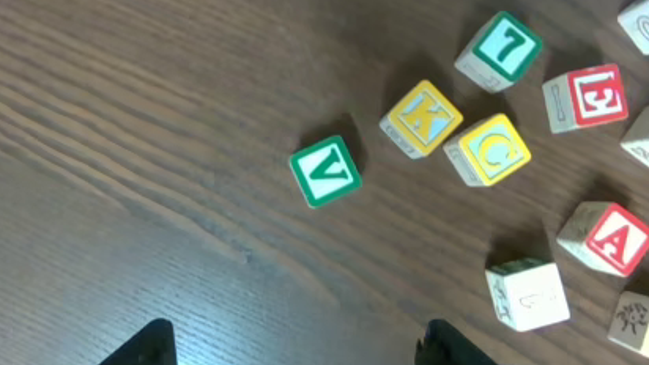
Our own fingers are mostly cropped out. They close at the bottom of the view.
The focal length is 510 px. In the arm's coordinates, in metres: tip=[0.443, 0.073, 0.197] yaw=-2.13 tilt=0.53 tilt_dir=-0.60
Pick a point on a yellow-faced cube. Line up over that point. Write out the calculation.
Yellow-faced cube: at (421, 120)
Spot straight below the gripper: (282, 254)
Error right in the image ≈ 0.073 m
Error up in the image ≈ 0.074 m
Image right, in the arm's axes = (cos(yaw), sin(yaw)) = (cos(-2.13), sin(-2.13)) = (-0.531, -0.848)
Image up, in the arm's axes = (-sin(yaw), cos(yaw)) = (0.848, -0.531)
Move = error right * image right + error up * image up = 0.073 * (-0.531, -0.848) + 0.074 * (0.848, -0.531) = (0.024, -0.101) m
Goal = tip + move = (0.443, 0.073) + (0.024, -0.101) = (0.467, -0.028) m
Distance to move = sqrt(0.024^2 + (-0.101)^2) = 0.104 m
Lined up before the move (within 0.02 m)? 0.104 >= 0.02, so no
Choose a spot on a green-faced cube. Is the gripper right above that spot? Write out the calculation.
Green-faced cube: at (326, 173)
Spot straight below the gripper: (282, 254)
Error right in the image ≈ 0.023 m
Error up in the image ≈ 0.045 m
Image right, in the arm's axes = (cos(yaw), sin(yaw)) = (cos(-2.13), sin(-2.13)) = (-0.531, -0.848)
Image up, in the arm's axes = (-sin(yaw), cos(yaw)) = (0.848, -0.531)
Move = error right * image right + error up * image up = 0.023 * (-0.531, -0.848) + 0.045 * (0.848, -0.531) = (0.026, -0.043) m
Goal = tip + move = (0.443, 0.073) + (0.026, -0.043) = (0.469, 0.030) m
Distance to move = sqrt(0.026^2 + (-0.043)^2) = 0.050 m
Lined up (within 0.02 m)? 0.050 >= 0.02, so no
